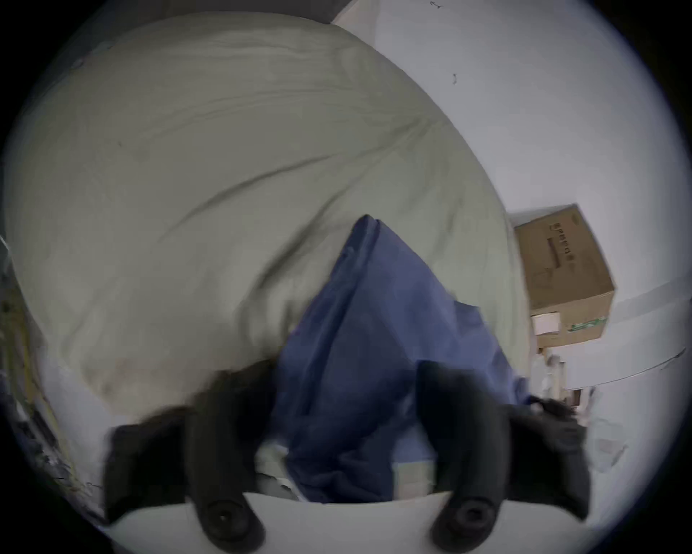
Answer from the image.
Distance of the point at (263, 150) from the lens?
11.4 cm.
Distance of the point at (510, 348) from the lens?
35.3 cm.
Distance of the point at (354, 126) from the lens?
18.2 cm.
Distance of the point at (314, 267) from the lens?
11.8 cm.
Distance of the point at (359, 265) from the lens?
12.9 cm.
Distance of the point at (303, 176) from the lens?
12.8 cm.
